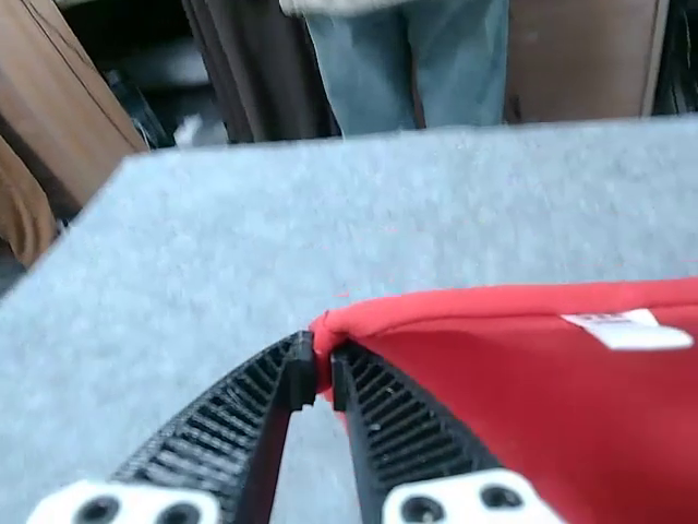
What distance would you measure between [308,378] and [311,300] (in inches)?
8.57

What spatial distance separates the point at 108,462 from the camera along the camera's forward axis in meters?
0.298

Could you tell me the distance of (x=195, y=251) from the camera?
1.351 feet

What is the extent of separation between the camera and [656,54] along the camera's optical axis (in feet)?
2.909

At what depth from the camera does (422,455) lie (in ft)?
0.285

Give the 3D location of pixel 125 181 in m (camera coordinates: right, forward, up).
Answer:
(-0.222, 0.522, 0.080)

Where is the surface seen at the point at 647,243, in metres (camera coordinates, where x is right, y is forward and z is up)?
(0.186, 0.299, 0.009)

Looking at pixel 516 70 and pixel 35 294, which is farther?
pixel 516 70

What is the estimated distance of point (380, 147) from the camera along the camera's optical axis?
0.439 metres

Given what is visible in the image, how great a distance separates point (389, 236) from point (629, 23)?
2.569ft

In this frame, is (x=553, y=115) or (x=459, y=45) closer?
(x=459, y=45)

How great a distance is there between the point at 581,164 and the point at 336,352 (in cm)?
30.3

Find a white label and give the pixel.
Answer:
(616, 328)

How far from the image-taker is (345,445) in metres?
0.264

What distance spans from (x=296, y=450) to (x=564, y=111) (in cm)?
95.5

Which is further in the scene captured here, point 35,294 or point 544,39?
point 544,39

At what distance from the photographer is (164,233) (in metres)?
0.441

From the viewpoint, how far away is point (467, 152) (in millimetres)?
403
